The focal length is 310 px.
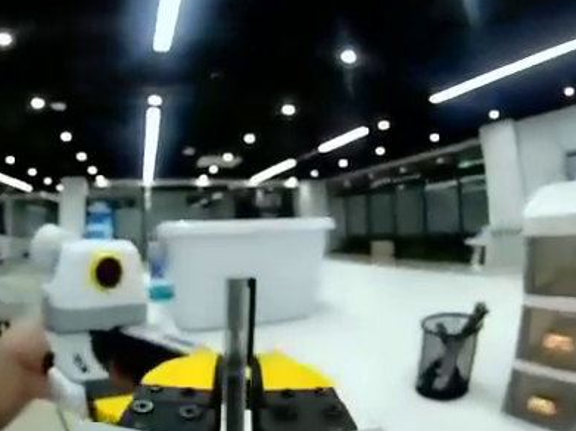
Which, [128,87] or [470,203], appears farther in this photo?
[470,203]

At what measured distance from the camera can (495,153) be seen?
170.65 inches

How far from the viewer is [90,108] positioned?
3484 mm

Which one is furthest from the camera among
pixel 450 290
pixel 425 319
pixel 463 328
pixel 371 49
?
pixel 371 49

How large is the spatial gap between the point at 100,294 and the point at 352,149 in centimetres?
579.3

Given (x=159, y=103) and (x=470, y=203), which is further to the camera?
(x=470, y=203)

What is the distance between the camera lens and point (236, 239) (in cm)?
64.9

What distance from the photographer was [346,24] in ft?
8.331

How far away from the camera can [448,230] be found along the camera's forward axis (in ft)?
16.321

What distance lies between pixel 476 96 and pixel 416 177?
1.899 m

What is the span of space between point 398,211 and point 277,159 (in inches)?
95.07

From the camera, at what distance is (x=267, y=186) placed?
5.654 meters

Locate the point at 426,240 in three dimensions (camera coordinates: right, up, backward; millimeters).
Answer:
(2484, -447, -5179)

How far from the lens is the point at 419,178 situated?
532.5 cm

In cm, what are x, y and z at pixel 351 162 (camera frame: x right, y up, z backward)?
(121.8, 99.4, -580.8)

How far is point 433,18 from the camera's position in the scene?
7.604 ft

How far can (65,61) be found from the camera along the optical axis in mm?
2383

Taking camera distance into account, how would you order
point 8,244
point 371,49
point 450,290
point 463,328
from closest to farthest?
1. point 463,328
2. point 450,290
3. point 371,49
4. point 8,244

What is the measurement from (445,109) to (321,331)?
15.881 ft

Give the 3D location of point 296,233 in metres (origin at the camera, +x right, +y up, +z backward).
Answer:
(0.020, -0.040, -0.713)

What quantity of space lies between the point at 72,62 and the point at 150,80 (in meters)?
0.980

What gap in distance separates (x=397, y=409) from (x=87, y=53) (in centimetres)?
352.2
